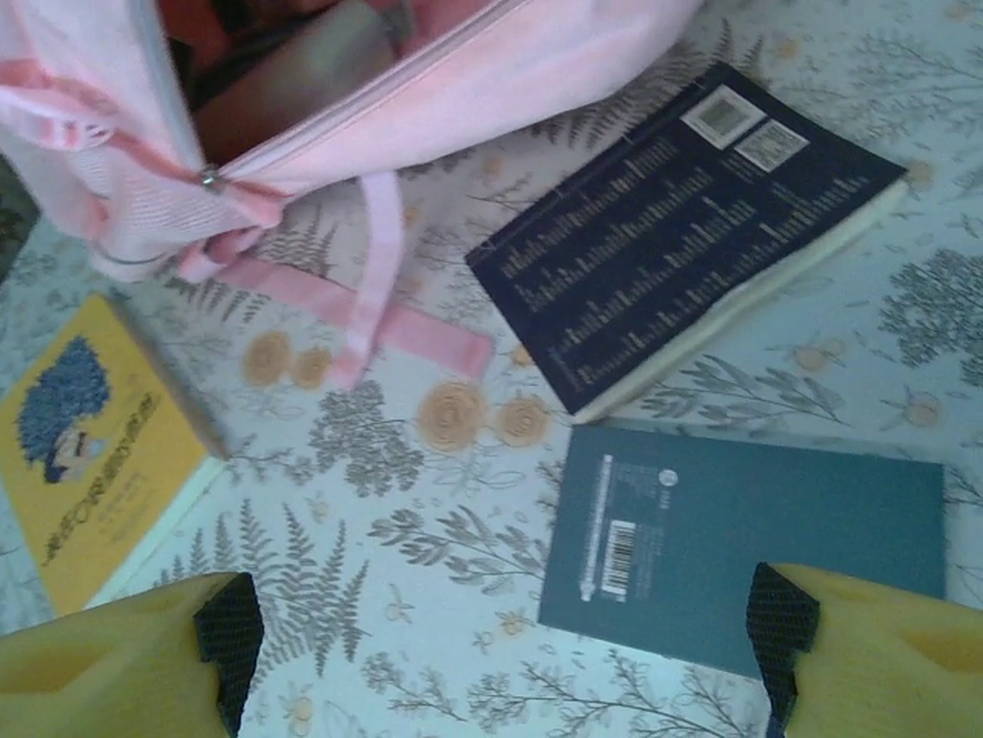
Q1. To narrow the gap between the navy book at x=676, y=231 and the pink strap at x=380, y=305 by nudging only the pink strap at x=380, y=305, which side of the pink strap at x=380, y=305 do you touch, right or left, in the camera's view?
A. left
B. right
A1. A

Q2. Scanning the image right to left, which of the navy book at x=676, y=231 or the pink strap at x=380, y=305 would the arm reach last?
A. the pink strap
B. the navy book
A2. A

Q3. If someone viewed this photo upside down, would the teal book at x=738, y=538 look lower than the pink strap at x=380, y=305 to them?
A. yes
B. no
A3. B

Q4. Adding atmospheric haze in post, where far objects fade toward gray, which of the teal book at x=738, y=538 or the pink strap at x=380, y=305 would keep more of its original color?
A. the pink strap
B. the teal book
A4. B

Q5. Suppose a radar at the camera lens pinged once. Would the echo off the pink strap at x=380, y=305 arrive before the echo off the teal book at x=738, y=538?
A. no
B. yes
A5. A

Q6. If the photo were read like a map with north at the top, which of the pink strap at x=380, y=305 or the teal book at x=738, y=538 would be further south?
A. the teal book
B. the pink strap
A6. A

